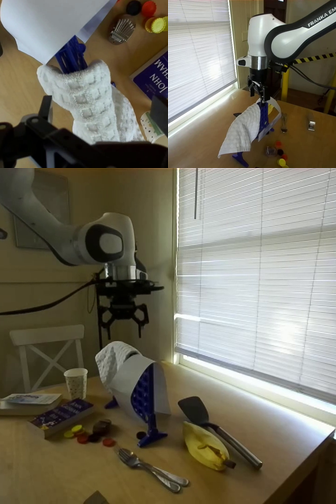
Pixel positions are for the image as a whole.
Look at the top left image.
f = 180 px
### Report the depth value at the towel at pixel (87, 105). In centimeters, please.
Approx. 20.3 cm

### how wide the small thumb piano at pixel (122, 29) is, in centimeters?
Approx. 4.1 cm

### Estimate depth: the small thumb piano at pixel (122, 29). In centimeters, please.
Approx. 39.1 cm

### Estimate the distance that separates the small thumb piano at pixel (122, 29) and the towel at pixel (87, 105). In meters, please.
Approx. 0.248 m

